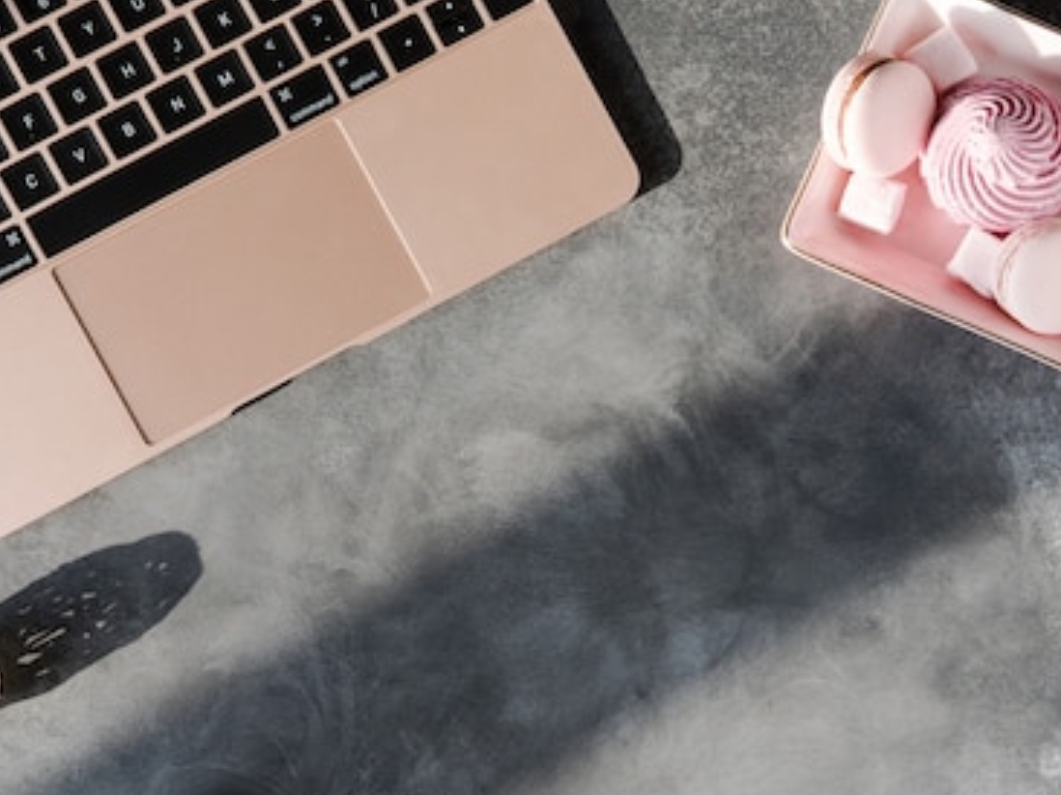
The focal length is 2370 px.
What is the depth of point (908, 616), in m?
0.928
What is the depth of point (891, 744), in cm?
92.9
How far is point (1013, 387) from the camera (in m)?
0.927
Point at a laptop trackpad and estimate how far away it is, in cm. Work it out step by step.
Location: (242, 282)
Edge pixels: (100, 355), (381, 210)
Size in the image = sqrt((381 - 100)**2 + (355 - 210)**2) = 316 px
Actual size ~ 11.8 cm
Distance = focal length * actual size / size in the image = 2370 * 11.8 / 316 = 88.5 cm
